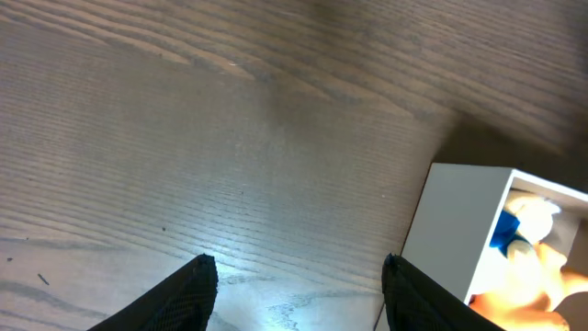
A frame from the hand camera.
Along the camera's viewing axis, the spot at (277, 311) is 29cm out.
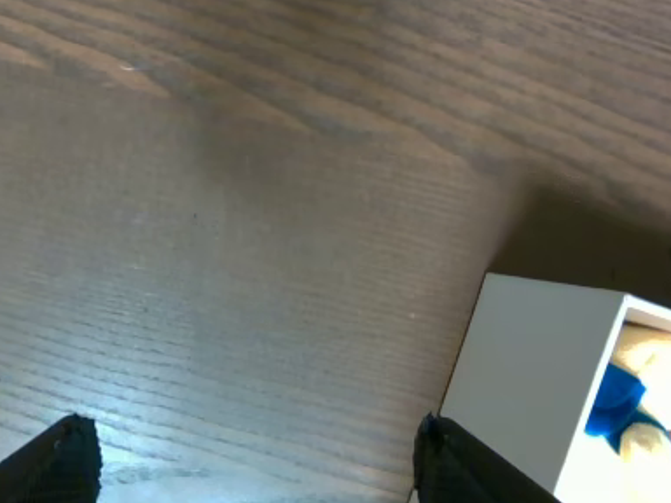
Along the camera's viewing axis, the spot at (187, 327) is 28cm out.
